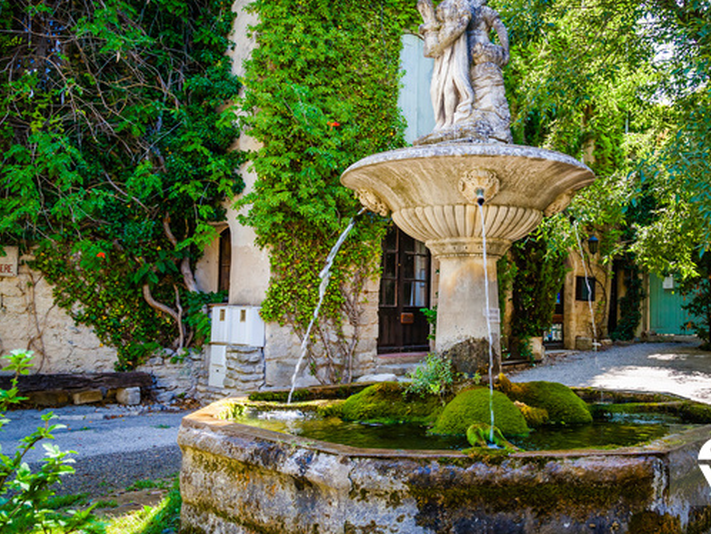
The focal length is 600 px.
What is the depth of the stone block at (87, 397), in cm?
692.2
